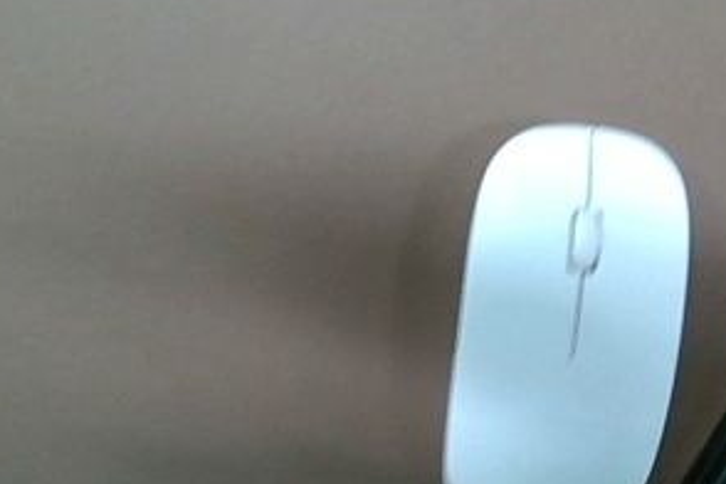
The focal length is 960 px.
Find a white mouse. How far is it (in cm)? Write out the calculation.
Position in the image: (576, 258)
Edge pixels: (461, 316), (677, 342)
Apparent size = √((677 - 461)² + (342 - 316)²) = 218 px
Physical size ≈ 5.9 cm
Depth = focal length · physical size / apparent size = 960 · 5.9 / 218 = 26.0 cm
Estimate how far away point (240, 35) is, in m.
0.24
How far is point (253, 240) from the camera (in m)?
0.26
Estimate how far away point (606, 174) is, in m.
0.25
